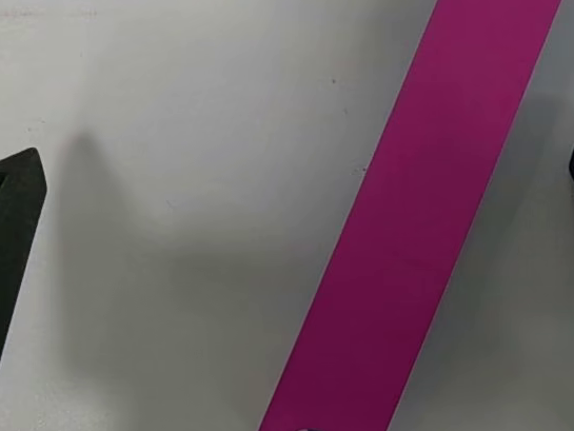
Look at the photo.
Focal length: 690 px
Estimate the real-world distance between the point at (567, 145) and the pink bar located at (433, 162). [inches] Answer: 1.1 in
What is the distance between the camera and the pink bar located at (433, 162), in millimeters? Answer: 118 mm
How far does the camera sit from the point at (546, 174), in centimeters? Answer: 12.9 cm
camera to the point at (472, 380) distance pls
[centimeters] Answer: 12.7 cm
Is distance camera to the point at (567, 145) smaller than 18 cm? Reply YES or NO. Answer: YES
